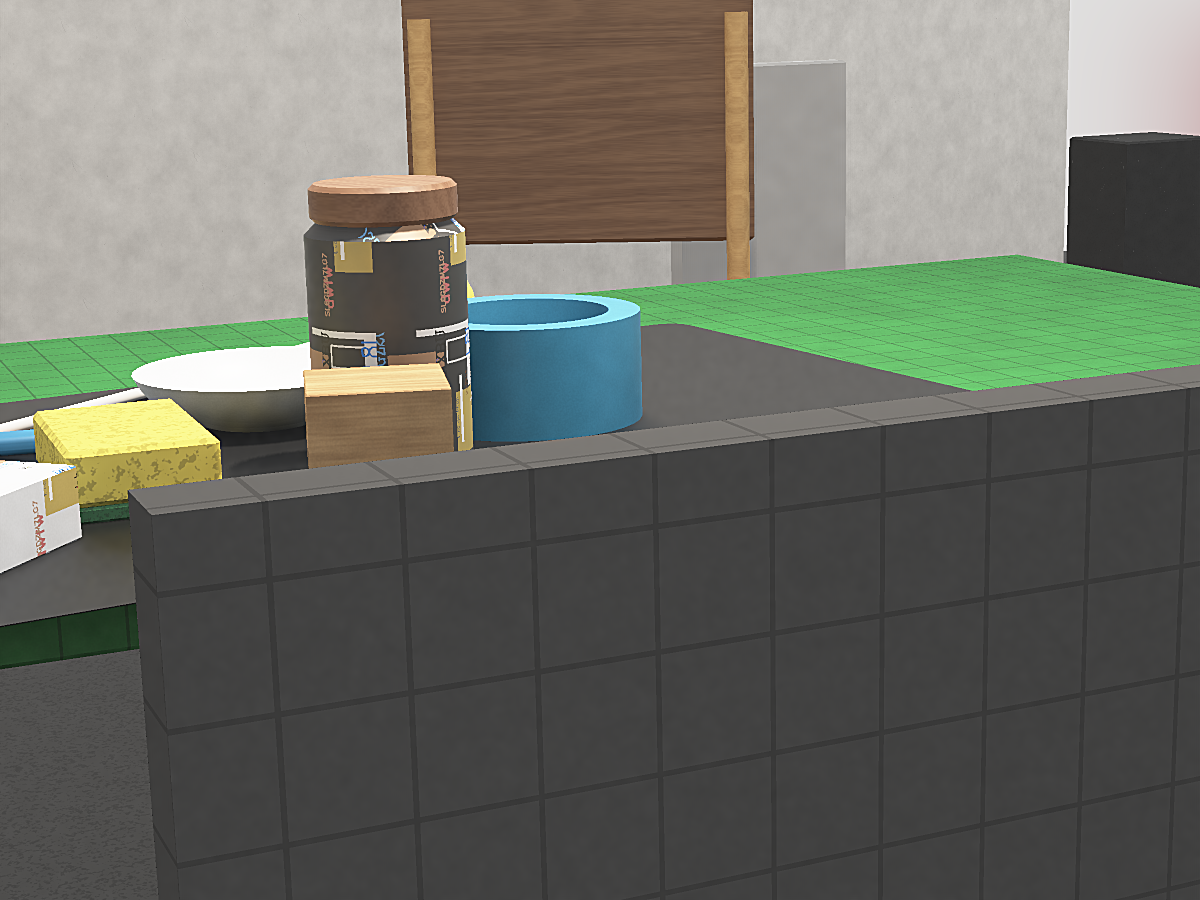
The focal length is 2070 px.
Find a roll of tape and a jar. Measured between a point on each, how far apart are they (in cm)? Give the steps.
Roll of tape: at (553, 366), depth ~ 87.8 cm
Jar: at (390, 280), depth ~ 79.2 cm
Offset across the image ~ 6.7 cm
Depth offset = 87.8 - 79.2 = 8.6 cm
Straight-line distance = sqrt(offset across the image**2 + depth offset**2) = sqrt(6.7**2 + 8.6**2) = 10.9 cm
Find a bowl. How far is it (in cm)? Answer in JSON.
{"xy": [233, 376], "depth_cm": 97.6}
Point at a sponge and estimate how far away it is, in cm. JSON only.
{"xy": [125, 451], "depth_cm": 76.2}
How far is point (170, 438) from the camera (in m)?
0.775
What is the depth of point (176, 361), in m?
0.963
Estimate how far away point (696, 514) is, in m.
0.385
